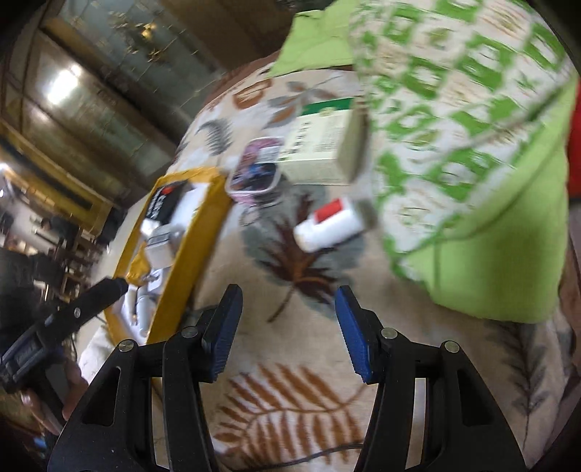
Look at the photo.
Measured point to point, the box at column 321, row 145 and the pill bottle at column 329, row 223 are 8.0 cm apart.
Of the pouch at column 256, row 169 and the pill bottle at column 329, row 223, the one farther from the camera is the pouch.
Along the camera's viewing axis, the spot at column 247, row 350 is 20.0 cm out.
